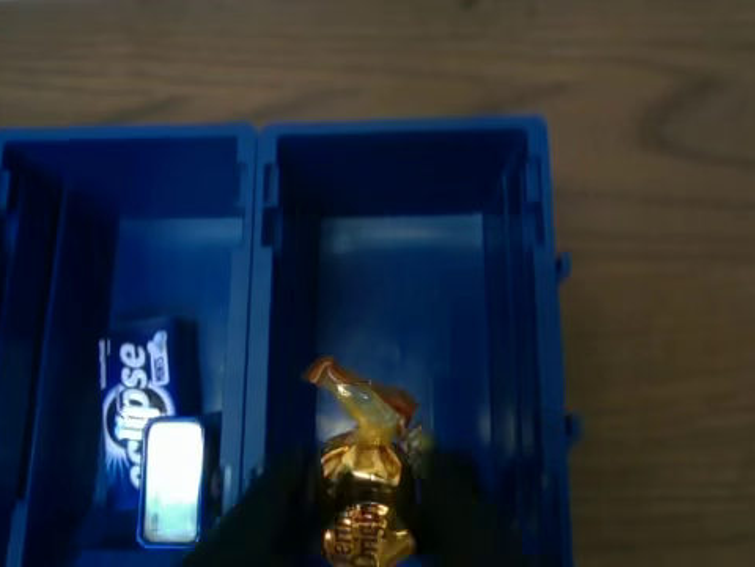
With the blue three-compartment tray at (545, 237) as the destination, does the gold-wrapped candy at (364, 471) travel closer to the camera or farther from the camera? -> farther
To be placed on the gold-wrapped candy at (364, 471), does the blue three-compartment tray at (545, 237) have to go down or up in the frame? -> down
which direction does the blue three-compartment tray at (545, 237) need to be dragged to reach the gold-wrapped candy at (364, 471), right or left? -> left
